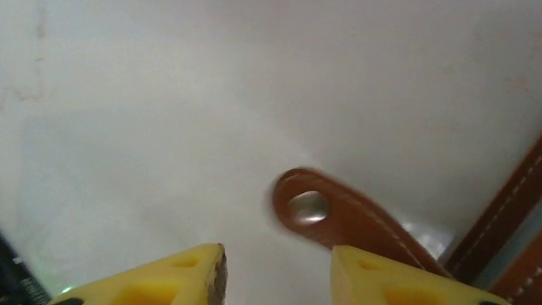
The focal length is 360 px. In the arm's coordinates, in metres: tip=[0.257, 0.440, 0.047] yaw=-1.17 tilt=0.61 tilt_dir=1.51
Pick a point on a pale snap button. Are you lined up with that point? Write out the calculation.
Pale snap button: at (309, 206)
Spot straight below the gripper: (309, 234)
Error right in the picture ≈ -0.001 m
Error up in the picture ≈ 0.009 m
Picture right, in the arm's axes = (cos(yaw), sin(yaw)) = (cos(-1.17), sin(-1.17)) = (0.390, -0.921)
Picture up, in the arm's axes = (-sin(yaw), cos(yaw)) = (0.921, 0.390)
Move = error right * picture right + error up * picture up = -0.001 * (0.390, -0.921) + 0.009 * (0.921, 0.390) = (0.008, 0.004) m
New position = tip + move = (0.257, 0.440) + (0.008, 0.004) = (0.265, 0.444) m
Length of the move = sqrt(0.008^2 + 0.004^2) = 0.009 m
Lined up (within 0.02 m)? 0.009 < 0.02, so yes
